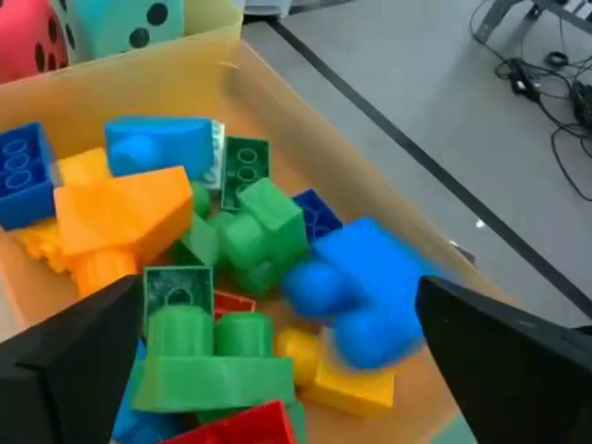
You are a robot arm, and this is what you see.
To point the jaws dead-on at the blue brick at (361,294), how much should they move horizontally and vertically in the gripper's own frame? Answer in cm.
4.3 centimeters to the right, then 4.0 centimeters down
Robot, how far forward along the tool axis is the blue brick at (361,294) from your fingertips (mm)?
68 millimeters
